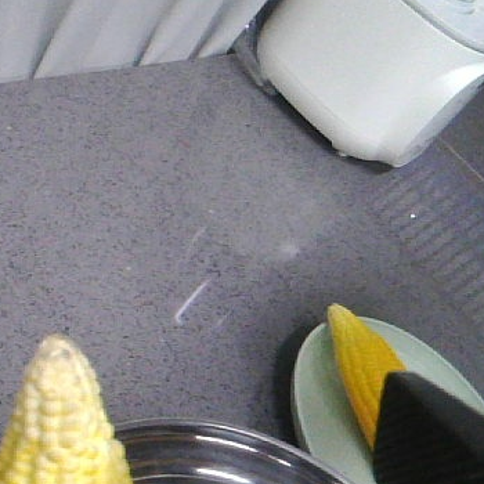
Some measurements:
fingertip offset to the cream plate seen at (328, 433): 4.8 in to the right, 8.2 in down, 10.8 in forward
